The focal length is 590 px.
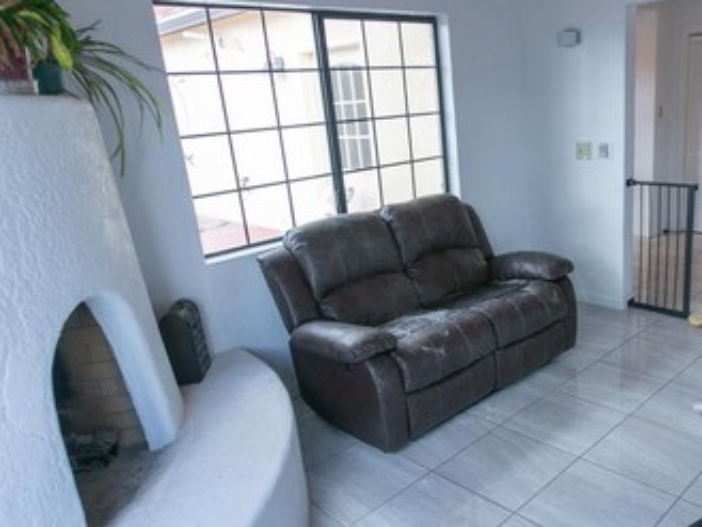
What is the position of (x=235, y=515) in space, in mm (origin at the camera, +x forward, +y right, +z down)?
(1988, -351, 814)

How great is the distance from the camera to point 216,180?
353 cm

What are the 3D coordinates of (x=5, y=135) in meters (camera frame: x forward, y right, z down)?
(1.86, -0.91, -0.34)

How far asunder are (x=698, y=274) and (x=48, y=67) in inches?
191

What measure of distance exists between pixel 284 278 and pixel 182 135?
911 mm

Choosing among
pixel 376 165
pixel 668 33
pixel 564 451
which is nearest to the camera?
pixel 564 451

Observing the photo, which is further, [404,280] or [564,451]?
[404,280]

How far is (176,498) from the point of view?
2.14 metres

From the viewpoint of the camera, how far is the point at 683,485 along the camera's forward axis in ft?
7.44

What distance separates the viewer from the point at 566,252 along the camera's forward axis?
4.61 meters

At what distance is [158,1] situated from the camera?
3164 millimetres

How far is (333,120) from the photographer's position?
12.4 ft

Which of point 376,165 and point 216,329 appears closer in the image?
point 216,329

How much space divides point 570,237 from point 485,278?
1162mm

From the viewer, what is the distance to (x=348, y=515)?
2537 mm

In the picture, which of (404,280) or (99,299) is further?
(404,280)

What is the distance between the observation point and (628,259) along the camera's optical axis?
4.27 metres

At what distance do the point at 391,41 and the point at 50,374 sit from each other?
308 cm

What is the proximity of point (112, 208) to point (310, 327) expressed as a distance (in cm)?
112

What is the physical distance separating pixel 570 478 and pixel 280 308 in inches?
67.2

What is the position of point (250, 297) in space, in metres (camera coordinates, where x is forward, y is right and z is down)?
(3.54, -0.53, 0.20)

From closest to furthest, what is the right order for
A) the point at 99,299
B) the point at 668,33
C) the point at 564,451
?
the point at 99,299 < the point at 564,451 < the point at 668,33

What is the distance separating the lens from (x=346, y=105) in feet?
12.8
